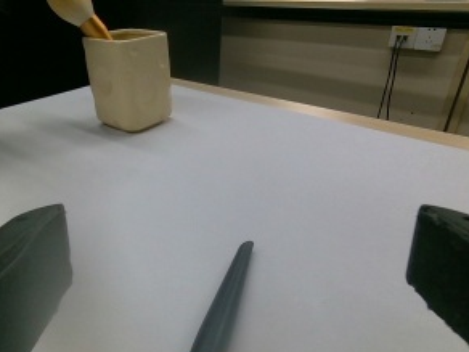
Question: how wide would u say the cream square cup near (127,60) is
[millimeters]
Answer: About 96 mm, judging by the image.

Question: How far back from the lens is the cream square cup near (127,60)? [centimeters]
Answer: That's 38.6 cm.

